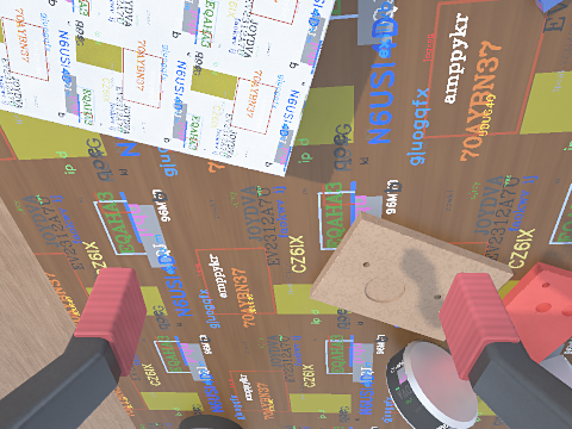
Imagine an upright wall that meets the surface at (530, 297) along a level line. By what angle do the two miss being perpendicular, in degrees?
0
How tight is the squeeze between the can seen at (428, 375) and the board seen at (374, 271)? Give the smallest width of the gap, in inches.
0.5
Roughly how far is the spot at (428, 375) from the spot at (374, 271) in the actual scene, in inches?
4.6
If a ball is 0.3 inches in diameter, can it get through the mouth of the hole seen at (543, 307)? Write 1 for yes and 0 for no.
1
